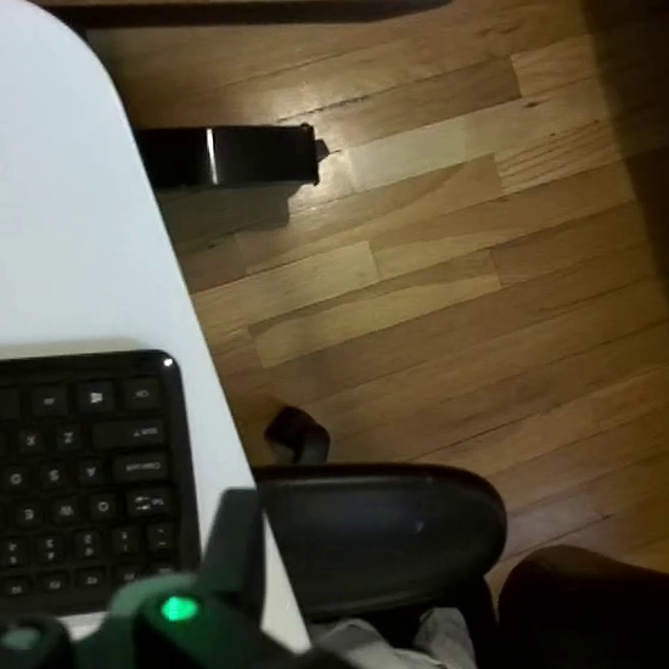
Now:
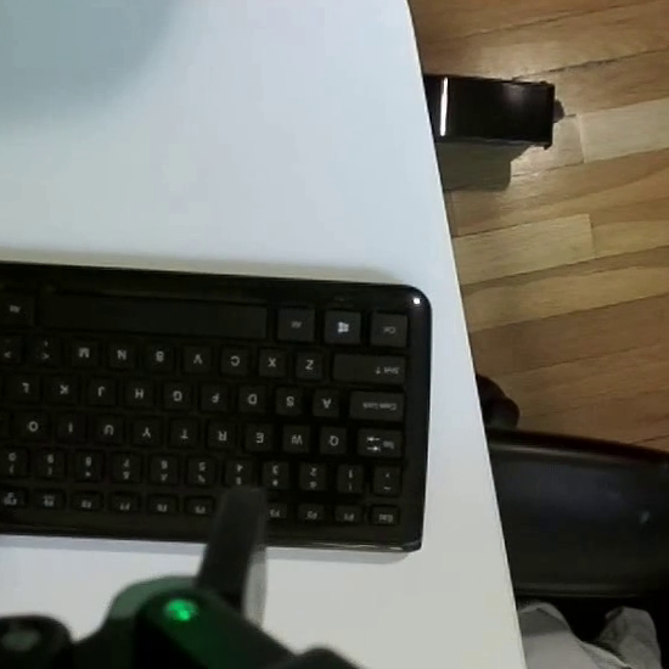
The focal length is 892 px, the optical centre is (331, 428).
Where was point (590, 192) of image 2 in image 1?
[365, 221]
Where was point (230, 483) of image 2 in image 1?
[5, 563]
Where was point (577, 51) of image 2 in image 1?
[332, 92]
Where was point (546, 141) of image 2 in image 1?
[314, 178]
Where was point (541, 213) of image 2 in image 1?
[324, 244]
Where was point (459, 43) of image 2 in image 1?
[219, 93]
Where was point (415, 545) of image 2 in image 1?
hidden
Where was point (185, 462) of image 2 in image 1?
out of view
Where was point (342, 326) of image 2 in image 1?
[95, 396]
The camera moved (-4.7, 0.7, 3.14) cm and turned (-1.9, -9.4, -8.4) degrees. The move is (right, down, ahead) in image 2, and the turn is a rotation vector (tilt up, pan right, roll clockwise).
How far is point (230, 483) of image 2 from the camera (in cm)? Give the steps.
In image 1: (5, 563)
Lens distortion: small
Without the rotation = (5, 563) rotated by (1.9, 9.4, 8.4) degrees = (150, 491)
Parallax in x = 150 − 230 = -80 px
Pixels from centre = 150 − 331 = -181 px
Depth = (focal length × move right − pixels from centre × move ahead) / parallax = (892 × (-4.7) − (-181) × 3.14) / (-80) = (-4192.4 − (-568.34)) / (-80) = -3624.06 / (-80) = 45.3 cm
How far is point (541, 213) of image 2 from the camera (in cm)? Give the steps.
In image 1: (324, 244)
Lens distortion: small
Without the rotation = (324, 244) rotated by (1.9, 9.4, 8.4) degrees = (501, 222)
Parallax in x = 501 − 541 = -40 px
Pixels from centre = 501 − 331 = 170 px
Depth = (focal length × move right − pixels from centre × move ahead) / parallax = (892 × (-4.7) − 170 × 3.14) / (-40) = (-4192.4 − 533.8) / (-40) = -4726.2 / (-40) = 118.2 cm
